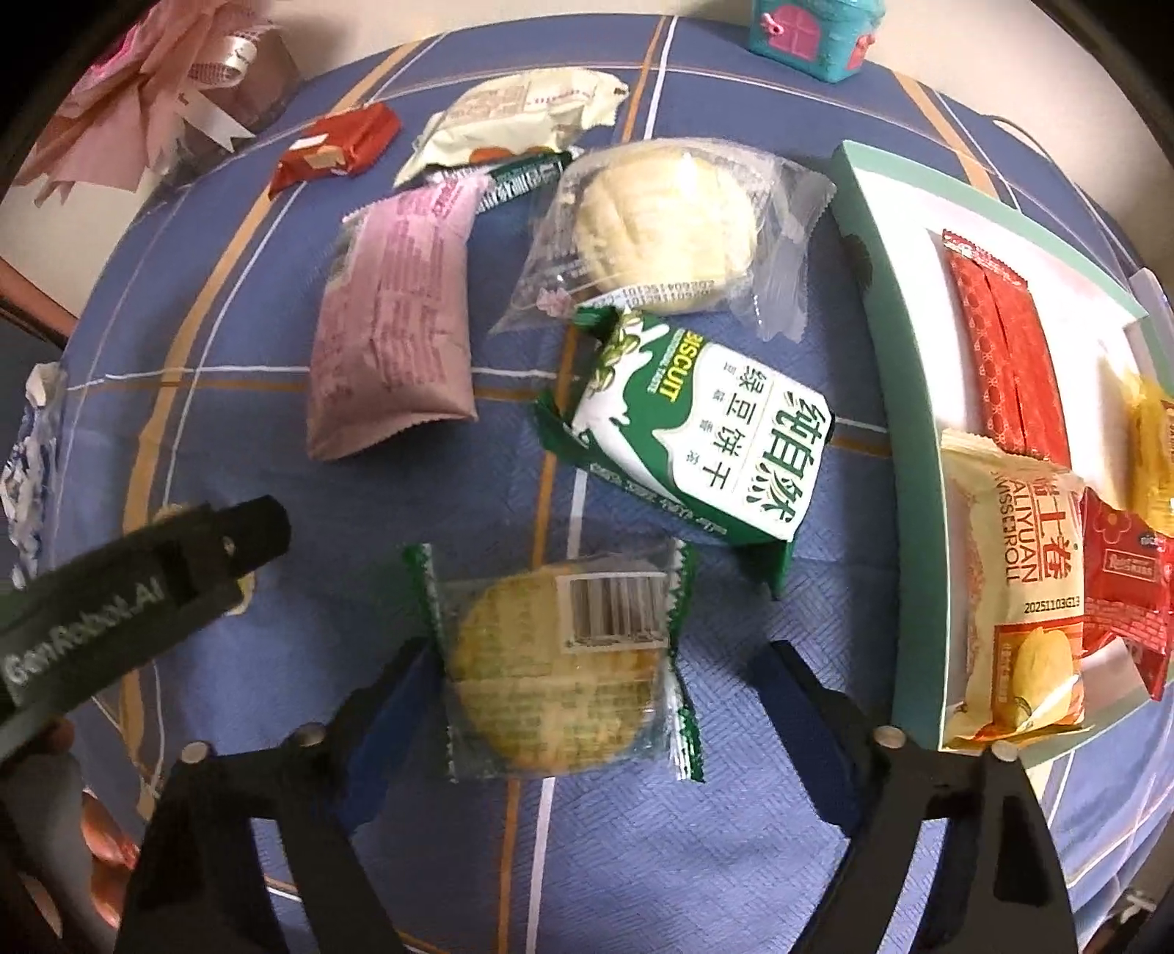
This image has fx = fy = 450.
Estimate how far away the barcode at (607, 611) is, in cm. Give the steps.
Actual span ~ 2.5 cm
Opposite edges: (560, 613), (666, 609)
Span in pixels = sqrt((666 - 560)**2 + (613 - 609)**2) = 106 px
Distance from the camera = focal length * actual span / span in pixels = 450 * 2.5 / 106 = 10.6 cm
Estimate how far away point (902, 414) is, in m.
0.11
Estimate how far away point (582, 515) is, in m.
0.12
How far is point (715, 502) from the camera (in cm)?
10.0
